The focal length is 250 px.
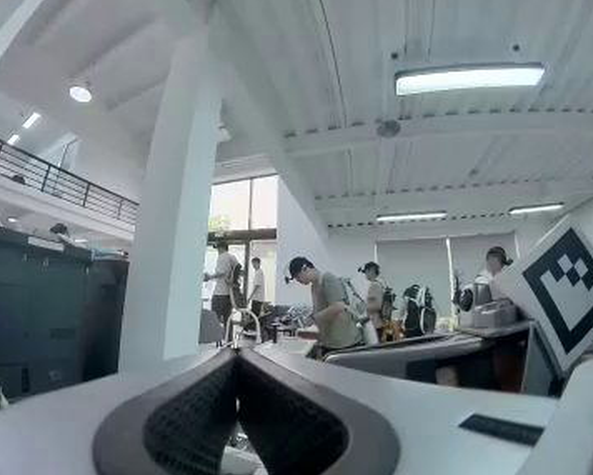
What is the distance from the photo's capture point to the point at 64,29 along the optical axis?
232.3 cm

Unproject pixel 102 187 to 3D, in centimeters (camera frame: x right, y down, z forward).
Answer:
(-480.2, -125.3, 501.6)

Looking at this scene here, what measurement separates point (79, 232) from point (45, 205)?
1.045m

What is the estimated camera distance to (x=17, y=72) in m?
2.309

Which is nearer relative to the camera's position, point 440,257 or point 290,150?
point 290,150

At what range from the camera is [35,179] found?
347.5 cm

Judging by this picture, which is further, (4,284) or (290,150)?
(290,150)

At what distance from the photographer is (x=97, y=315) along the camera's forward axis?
3.158 ft

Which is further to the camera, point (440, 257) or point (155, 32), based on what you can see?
point (440, 257)

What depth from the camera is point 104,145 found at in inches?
186.71

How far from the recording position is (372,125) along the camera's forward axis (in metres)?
2.466

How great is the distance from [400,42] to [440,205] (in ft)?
10.468

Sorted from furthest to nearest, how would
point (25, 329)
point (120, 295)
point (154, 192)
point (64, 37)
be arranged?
point (64, 37) > point (120, 295) > point (154, 192) > point (25, 329)

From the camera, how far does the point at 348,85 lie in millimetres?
1967

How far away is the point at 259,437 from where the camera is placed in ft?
0.285

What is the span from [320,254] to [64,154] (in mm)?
6703

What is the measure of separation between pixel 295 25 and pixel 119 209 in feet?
21.026

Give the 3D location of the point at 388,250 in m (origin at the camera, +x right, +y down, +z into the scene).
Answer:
(2.173, 0.318, 5.997)

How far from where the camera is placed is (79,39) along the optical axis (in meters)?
2.636

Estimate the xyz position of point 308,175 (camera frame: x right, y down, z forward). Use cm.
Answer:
(19.6, -88.5, 362.2)

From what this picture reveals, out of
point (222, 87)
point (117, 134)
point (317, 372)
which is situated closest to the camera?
point (317, 372)

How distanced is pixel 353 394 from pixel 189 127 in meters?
1.089

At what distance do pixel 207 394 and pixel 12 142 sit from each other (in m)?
6.718
